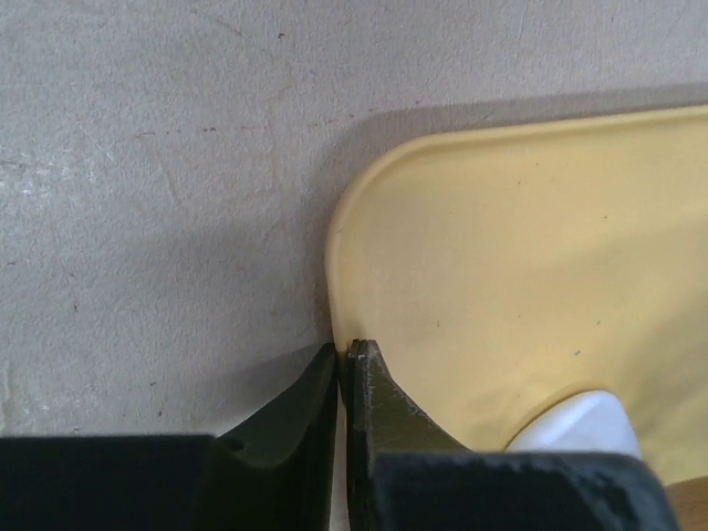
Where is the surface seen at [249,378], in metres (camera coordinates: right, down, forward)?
(-0.032, 0.035, 0.146)

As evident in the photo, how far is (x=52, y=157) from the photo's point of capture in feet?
0.38

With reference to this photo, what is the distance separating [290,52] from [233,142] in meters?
0.03

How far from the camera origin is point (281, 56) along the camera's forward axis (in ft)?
0.41

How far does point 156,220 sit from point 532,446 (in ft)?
0.51

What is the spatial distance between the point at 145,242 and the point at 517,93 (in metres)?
0.12

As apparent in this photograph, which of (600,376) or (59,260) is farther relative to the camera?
(600,376)

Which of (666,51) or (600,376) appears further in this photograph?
(600,376)

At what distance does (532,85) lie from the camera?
0.15 m

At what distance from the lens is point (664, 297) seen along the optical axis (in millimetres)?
189

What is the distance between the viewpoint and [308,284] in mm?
145

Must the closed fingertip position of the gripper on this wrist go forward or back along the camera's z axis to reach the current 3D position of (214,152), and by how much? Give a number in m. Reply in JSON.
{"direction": "back", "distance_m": 0.021}

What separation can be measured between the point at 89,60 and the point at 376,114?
0.07 m

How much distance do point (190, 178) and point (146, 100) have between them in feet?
0.07

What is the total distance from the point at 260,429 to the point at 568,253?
0.13 meters

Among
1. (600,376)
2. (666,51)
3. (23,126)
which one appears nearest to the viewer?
(23,126)

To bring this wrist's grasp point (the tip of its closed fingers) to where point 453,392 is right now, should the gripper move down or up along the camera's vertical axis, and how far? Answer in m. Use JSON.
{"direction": "down", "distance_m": 0.020}

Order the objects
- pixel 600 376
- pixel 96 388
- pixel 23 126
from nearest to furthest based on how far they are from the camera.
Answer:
pixel 23 126 < pixel 96 388 < pixel 600 376

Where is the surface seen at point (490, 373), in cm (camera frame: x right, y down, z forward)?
(5.0, 4.0, 17.1)

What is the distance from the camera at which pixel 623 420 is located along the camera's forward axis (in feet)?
0.64

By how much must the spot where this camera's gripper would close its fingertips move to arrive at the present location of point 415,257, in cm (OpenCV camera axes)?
(2.0, -2.8, 0.2)

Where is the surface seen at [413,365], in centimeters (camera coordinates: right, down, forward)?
(2.0, 3.4, 16.0)

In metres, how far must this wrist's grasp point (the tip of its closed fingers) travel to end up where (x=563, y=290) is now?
0.08

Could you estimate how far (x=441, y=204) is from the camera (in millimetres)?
147

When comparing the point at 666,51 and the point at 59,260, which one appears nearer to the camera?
the point at 59,260

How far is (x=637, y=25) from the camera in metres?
0.16

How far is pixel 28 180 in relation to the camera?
11.6 cm
